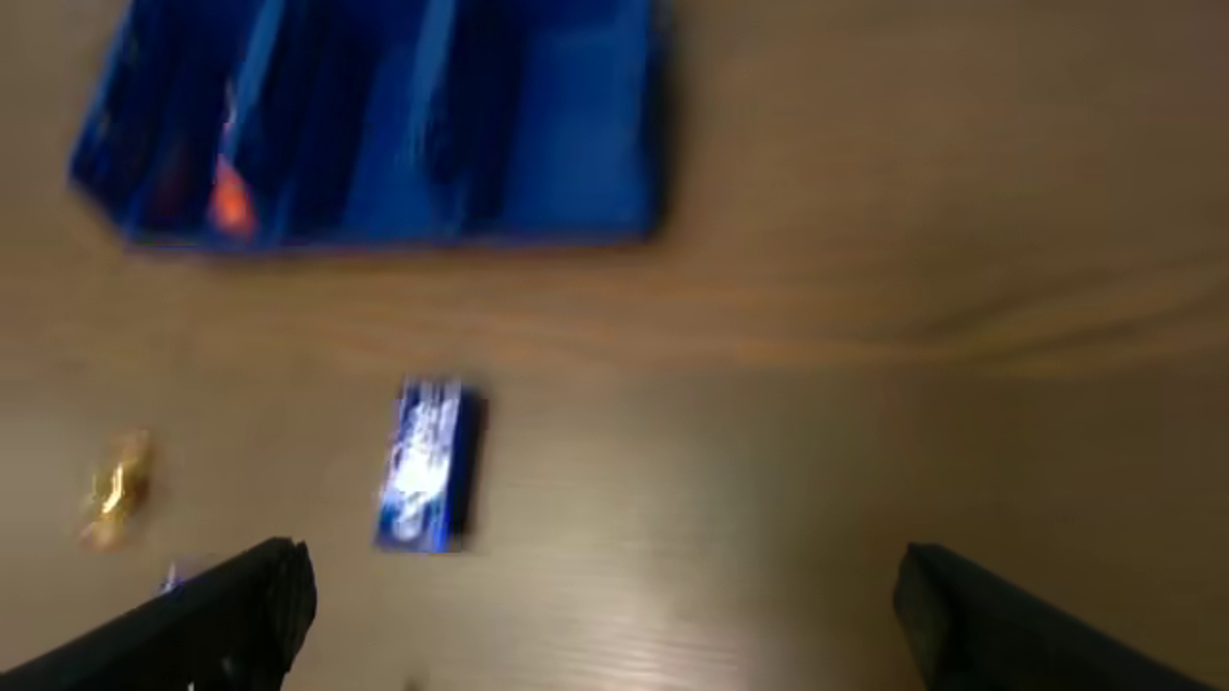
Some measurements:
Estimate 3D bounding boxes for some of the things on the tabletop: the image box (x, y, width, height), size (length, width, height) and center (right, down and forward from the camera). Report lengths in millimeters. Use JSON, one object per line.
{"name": "small blue box", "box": [374, 380, 108, 173], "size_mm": [76, 36, 25], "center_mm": [-84, 57, 296]}

